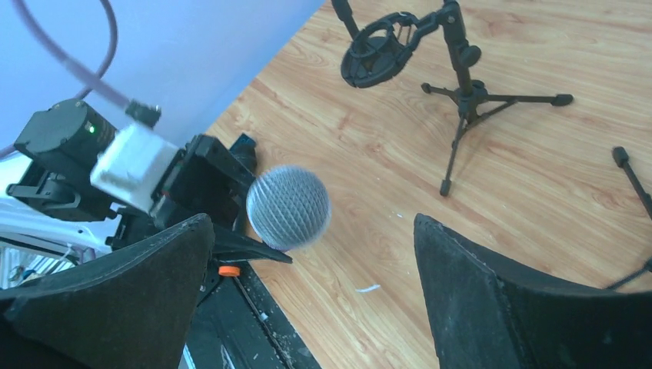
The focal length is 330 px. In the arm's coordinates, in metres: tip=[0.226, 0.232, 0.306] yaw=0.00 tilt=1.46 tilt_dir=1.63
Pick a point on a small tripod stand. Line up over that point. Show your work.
Small tripod stand: at (469, 95)
Going straight down, the gripper lands at: (437, 323)
Offset right in the picture ~ 0.097 m
Offset up in the picture ~ 0.241 m
Picture right, in the arm's axes = (cos(yaw), sin(yaw)) = (cos(0.00), sin(0.00)) = (1.000, 0.000)
Picture up, in the arm's axes = (-sin(yaw), cos(yaw)) = (0.000, 1.000)
Move = offset right * picture right + offset up * picture up = 0.097 * (1.000, 0.000) + 0.241 * (0.000, 1.000) = (0.097, 0.241) m
New position = tip + move = (0.226, 0.232) + (0.097, 0.241) = (0.323, 0.473) m
Length of the move = sqrt(0.097**2 + 0.241**2) = 0.260 m
Lined up to begin with (within 0.02 m)? 0.260 >= 0.02, so no
